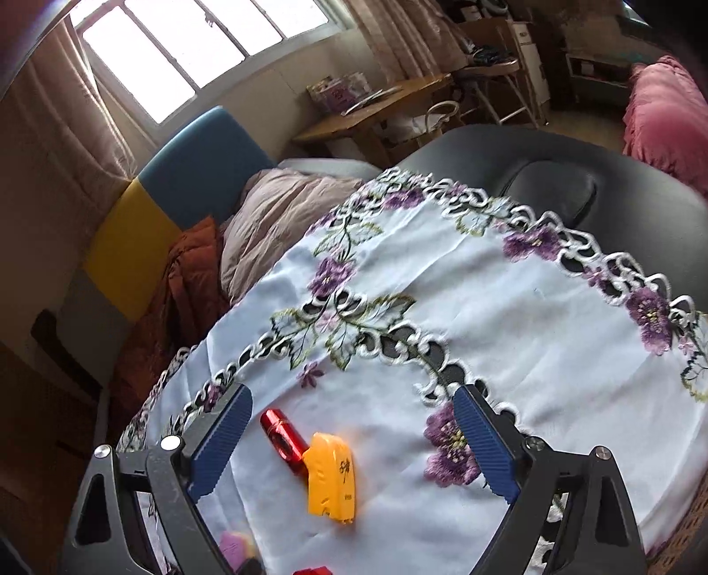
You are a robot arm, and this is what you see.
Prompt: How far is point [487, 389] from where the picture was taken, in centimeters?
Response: around 16.4 cm

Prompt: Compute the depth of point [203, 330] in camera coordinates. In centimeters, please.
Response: around 53.8 cm

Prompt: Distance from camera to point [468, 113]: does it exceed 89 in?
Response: no

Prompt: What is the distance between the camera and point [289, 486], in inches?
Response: around 7.5 in

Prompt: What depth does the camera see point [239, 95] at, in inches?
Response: around 31.6 in

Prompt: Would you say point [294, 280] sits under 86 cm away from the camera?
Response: yes

